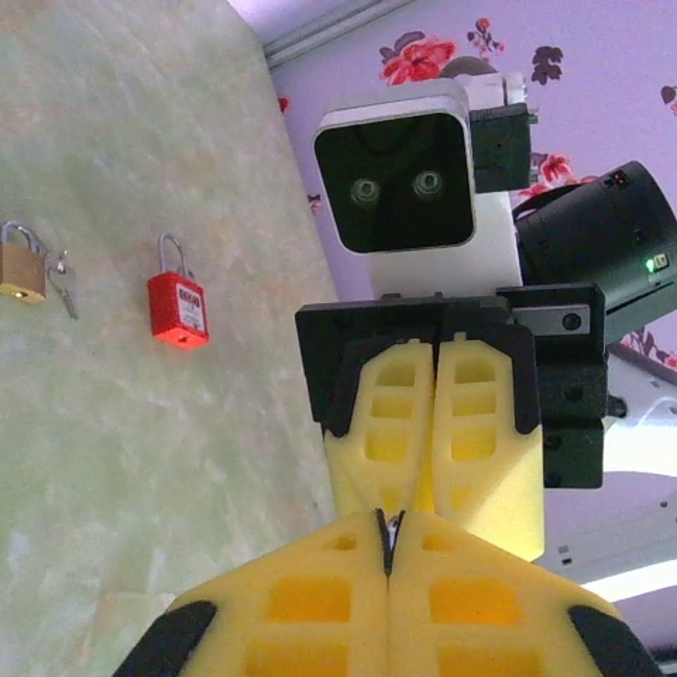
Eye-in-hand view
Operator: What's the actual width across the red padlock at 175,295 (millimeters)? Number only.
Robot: 39
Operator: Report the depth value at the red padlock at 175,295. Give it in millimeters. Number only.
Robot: 383
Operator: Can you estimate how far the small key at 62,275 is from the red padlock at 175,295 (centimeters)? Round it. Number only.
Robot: 8
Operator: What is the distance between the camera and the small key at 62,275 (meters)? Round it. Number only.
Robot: 0.32
